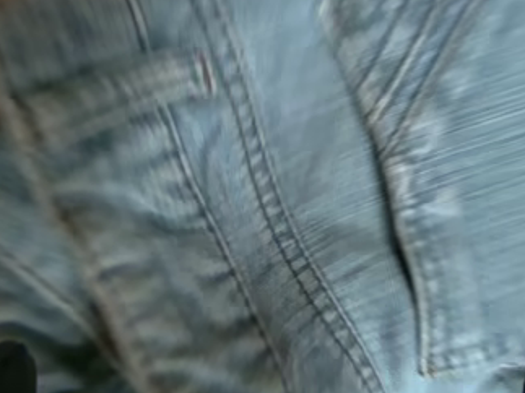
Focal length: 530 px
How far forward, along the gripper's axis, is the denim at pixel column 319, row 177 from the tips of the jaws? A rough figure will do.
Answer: 0.09 m
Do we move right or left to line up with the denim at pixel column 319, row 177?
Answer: right
